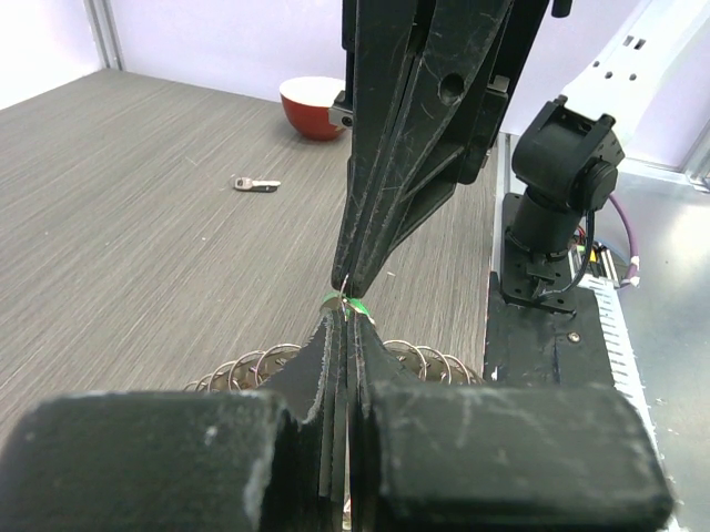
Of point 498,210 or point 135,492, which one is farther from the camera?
point 498,210

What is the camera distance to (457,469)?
3.1 centimetres

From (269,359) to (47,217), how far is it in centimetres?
29.7

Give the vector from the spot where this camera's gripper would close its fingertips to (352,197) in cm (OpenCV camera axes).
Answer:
(0.2, -4.3, 0.6)

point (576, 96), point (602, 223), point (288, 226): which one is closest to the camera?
point (576, 96)

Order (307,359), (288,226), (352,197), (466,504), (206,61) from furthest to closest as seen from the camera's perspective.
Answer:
1. (206,61)
2. (288,226)
3. (352,197)
4. (307,359)
5. (466,504)

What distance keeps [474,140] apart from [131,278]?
0.33 metres

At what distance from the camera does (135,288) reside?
382mm

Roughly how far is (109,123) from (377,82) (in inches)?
23.85

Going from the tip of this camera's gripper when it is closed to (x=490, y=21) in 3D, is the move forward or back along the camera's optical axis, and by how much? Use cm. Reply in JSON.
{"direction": "back", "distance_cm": 2.1}

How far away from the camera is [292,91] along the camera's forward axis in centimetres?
62.5

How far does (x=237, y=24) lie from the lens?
0.70 metres

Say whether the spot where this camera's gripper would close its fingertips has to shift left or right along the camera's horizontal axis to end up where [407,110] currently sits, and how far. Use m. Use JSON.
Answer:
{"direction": "right", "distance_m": 0.020}

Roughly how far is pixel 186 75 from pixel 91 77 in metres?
0.15

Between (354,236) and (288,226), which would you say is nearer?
(354,236)

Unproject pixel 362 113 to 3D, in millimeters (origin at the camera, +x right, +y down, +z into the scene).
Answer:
(2, -53, 148)

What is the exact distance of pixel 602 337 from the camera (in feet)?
1.27

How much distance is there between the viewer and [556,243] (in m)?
0.44

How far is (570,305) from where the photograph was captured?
40.8cm

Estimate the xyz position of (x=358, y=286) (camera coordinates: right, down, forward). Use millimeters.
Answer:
(1, 7, 159)

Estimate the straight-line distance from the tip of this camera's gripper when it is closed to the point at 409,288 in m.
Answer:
0.27

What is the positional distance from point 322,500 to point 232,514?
39 millimetres

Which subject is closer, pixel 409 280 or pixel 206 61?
pixel 409 280

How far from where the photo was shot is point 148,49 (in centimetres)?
78.0

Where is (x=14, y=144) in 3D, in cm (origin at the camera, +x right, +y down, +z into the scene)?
(-43.2, -15.7, 54.5)

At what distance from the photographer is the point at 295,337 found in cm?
35.9

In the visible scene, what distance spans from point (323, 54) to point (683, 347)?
2.080ft
